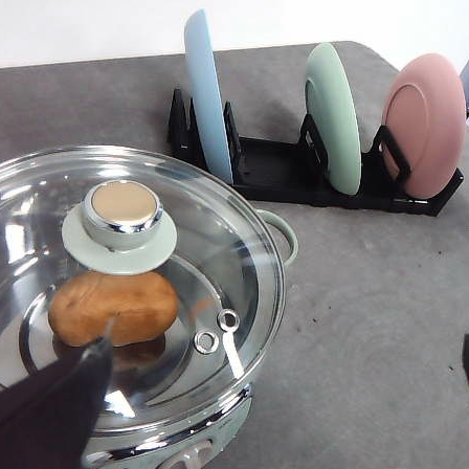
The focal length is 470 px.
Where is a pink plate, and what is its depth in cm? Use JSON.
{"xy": [424, 124], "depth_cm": 62.6}
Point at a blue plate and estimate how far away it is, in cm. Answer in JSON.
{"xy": [205, 92], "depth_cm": 49.0}
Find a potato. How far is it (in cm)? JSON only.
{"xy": [114, 308], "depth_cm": 35.7}
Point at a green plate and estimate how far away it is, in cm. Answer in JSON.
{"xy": [333, 119], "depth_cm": 57.0}
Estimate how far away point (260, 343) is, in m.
0.333
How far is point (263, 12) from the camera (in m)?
0.912
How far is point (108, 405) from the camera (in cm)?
36.9
